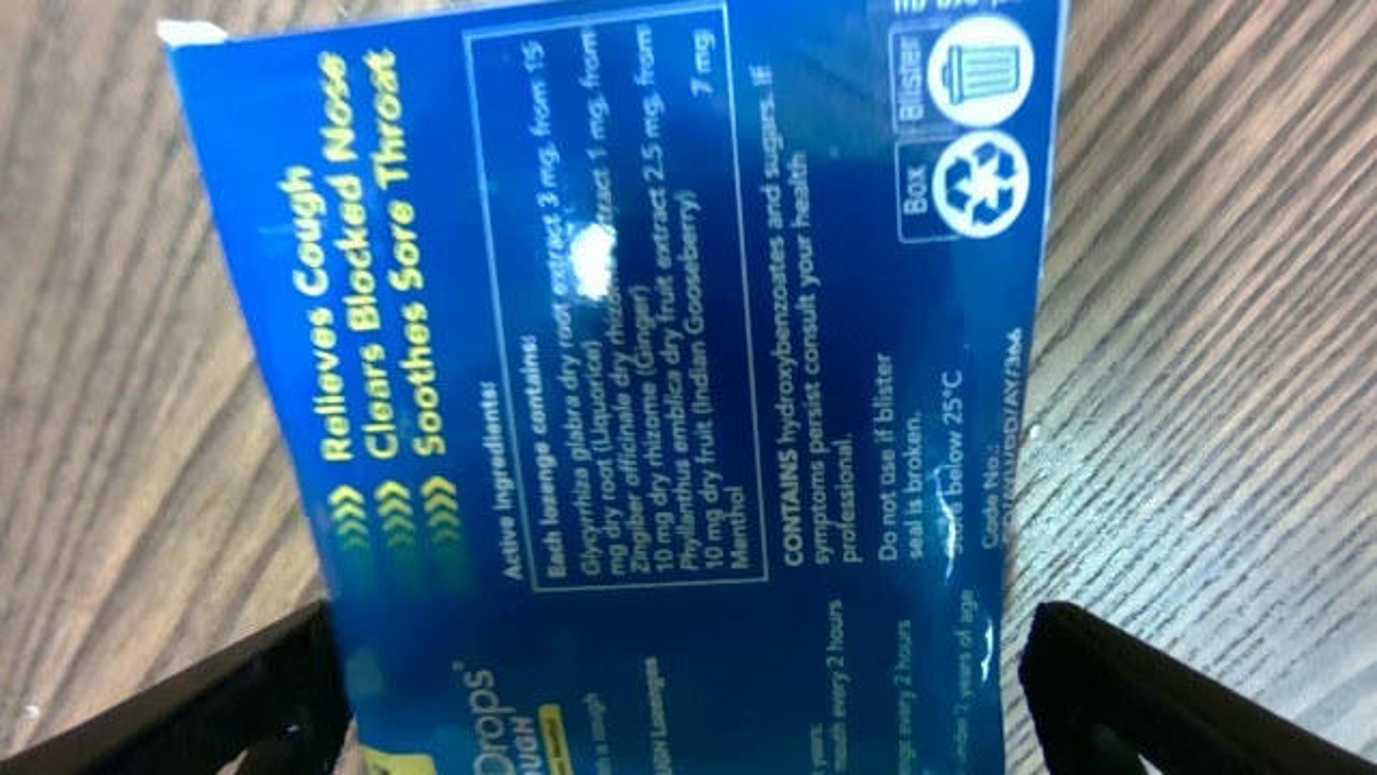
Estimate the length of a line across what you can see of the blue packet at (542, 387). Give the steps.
Physical span ≈ 7.4 cm
Opposite edges: (267, 387), (1023, 387)
Span in the image = 1023 - 267 = 756 px
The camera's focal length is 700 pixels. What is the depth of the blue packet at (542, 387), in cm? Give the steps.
Distance = focal length · physical span / span in the image = 700 · 7.4 / 756 = 6.9 cm
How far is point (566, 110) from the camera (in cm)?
6.4
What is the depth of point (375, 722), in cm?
7.8
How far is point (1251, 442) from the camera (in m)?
0.097
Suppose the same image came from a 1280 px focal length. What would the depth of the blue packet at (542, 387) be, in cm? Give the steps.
Distance = focal length · physical span / span in the image = 1280 · 7.4 / 756 = 12.5 cm
